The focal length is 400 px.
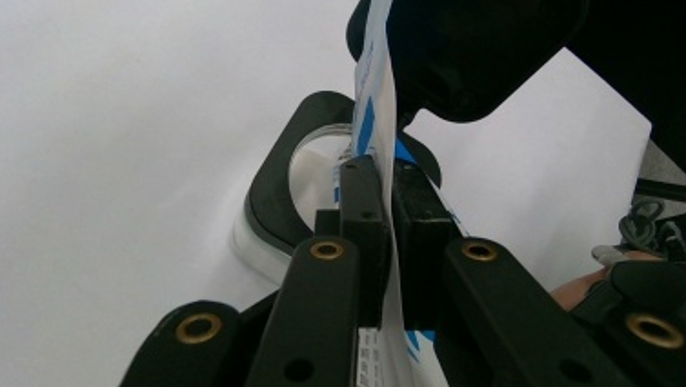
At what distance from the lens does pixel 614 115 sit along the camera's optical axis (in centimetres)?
38.6

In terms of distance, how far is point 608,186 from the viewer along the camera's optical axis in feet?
1.145

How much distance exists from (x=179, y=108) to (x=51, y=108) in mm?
64

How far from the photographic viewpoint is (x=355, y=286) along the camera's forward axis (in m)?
0.067

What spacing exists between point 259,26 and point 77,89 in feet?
0.400

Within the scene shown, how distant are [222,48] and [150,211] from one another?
0.119 meters

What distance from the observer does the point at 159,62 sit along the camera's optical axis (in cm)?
23.9

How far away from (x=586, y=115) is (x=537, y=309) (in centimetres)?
38.1

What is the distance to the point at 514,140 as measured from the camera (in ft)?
1.068

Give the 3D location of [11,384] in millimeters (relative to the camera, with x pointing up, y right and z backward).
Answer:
(-82, -142, -168)

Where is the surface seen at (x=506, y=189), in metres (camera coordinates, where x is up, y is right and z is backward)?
(0.003, 0.126, -0.305)

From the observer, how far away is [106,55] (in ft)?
0.750

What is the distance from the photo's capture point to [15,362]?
171 mm

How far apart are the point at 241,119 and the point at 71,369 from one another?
155 mm

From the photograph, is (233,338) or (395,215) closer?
(233,338)

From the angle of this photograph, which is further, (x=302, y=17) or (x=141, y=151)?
(x=302, y=17)

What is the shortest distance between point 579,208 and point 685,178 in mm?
1372

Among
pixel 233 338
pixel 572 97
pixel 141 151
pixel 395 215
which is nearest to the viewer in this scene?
pixel 233 338

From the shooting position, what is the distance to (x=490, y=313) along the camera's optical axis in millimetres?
59

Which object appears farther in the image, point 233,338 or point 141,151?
point 141,151

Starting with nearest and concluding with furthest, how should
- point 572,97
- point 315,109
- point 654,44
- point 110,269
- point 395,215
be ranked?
point 395,215
point 315,109
point 110,269
point 572,97
point 654,44

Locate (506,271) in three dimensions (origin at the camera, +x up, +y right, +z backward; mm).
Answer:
(-13, 28, -68)

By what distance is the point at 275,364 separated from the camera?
51 mm
